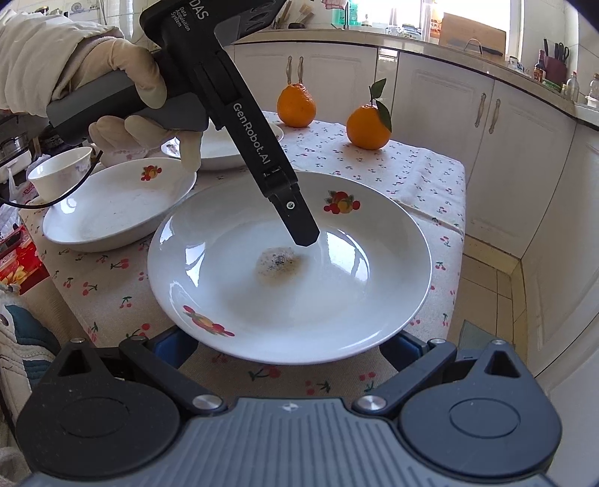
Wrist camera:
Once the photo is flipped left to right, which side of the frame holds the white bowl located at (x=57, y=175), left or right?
right
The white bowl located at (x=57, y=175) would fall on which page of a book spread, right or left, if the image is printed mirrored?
right
